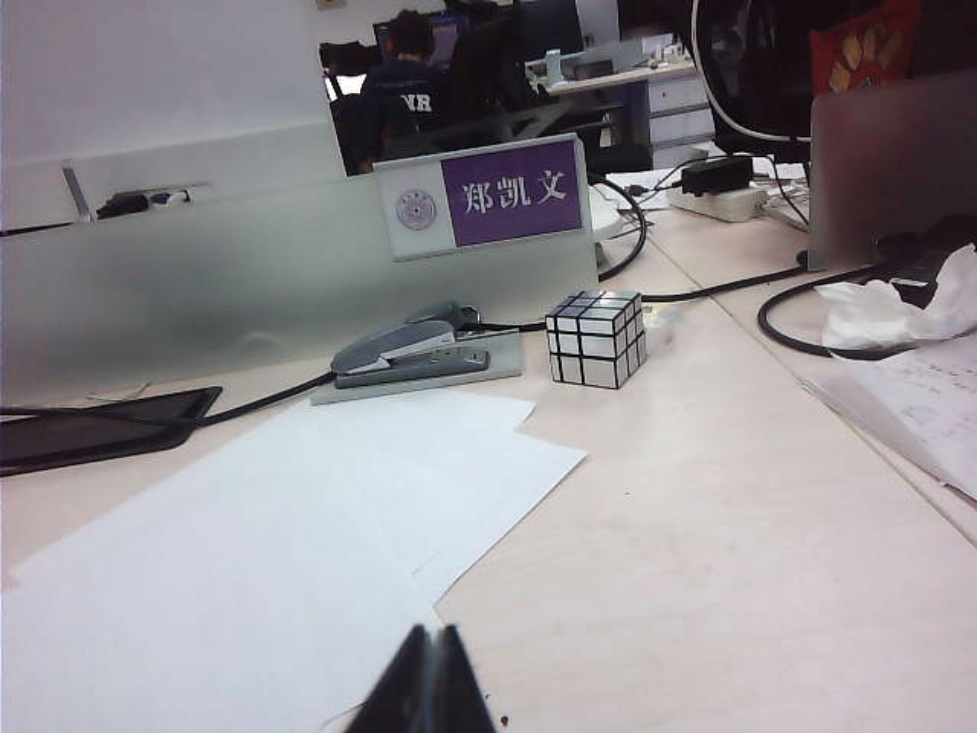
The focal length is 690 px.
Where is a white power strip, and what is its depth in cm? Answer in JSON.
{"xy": [738, 205], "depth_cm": 87.1}
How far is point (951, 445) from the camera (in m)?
0.39
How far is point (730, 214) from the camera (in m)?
0.88
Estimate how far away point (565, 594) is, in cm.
34.1
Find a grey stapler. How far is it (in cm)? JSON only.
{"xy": [422, 347], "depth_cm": 59.3}
